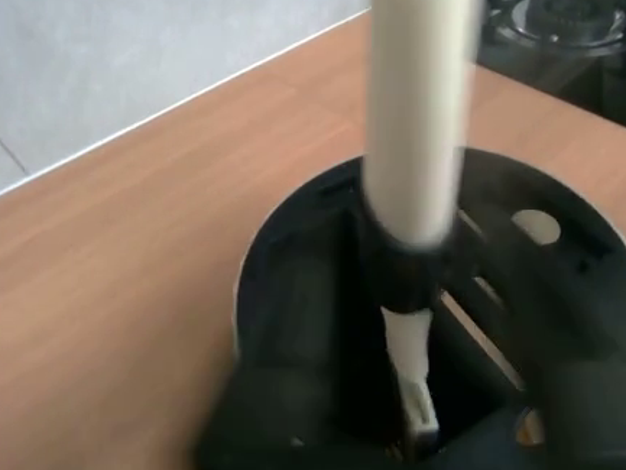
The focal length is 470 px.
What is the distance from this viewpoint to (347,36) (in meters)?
0.687

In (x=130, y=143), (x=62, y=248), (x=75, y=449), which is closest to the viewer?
(x=75, y=449)

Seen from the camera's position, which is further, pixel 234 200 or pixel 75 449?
pixel 234 200

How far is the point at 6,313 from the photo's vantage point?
41.8 cm

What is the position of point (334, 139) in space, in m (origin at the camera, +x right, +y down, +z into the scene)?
(0.025, -0.107, 0.528)

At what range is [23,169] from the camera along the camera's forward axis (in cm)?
55.4

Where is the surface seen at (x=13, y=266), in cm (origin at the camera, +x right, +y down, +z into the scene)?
(-26.8, 2.9, 45.2)

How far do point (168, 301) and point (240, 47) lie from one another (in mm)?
384

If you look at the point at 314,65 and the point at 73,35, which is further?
the point at 314,65

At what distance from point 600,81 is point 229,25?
0.458 m

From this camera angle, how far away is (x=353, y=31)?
0.700m

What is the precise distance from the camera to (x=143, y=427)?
0.335 m

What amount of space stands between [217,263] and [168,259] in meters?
0.046

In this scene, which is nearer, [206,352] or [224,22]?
[206,352]

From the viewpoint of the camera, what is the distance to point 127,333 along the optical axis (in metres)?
0.389

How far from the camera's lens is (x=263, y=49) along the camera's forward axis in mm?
661

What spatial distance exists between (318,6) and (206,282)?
1.555ft

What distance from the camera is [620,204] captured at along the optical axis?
0.408 meters

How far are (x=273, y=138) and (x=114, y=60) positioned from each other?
19.5 centimetres

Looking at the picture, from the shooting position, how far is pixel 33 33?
49.1 centimetres

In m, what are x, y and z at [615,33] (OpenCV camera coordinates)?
(0.385, -0.258, 0.557)

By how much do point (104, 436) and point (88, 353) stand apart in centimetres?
7.2

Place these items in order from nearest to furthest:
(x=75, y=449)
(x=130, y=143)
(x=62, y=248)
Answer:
(x=75, y=449), (x=62, y=248), (x=130, y=143)
